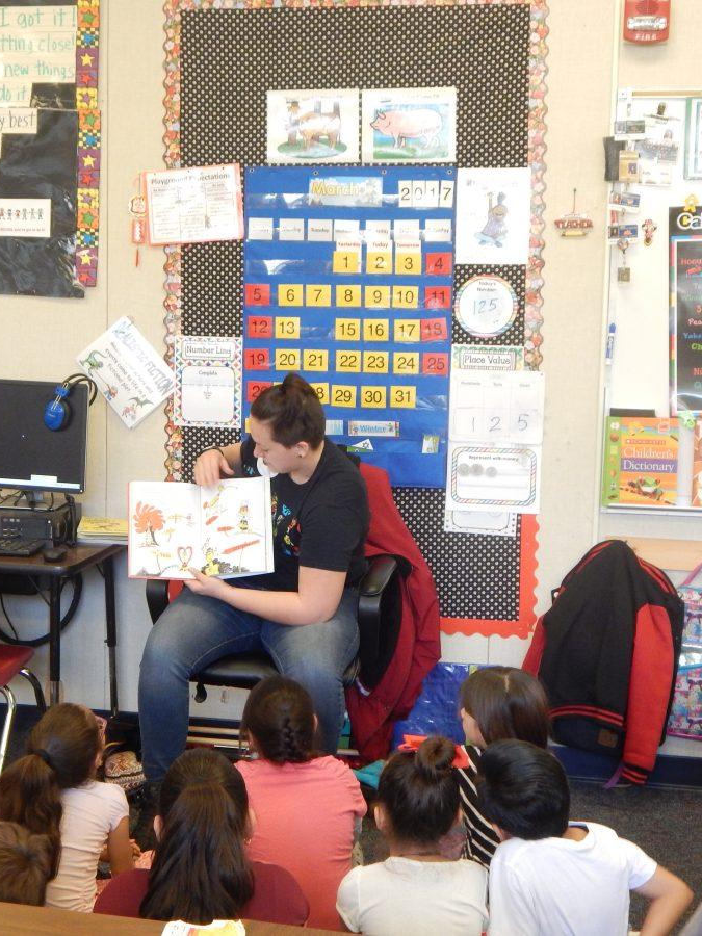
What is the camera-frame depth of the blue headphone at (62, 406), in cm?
352.2
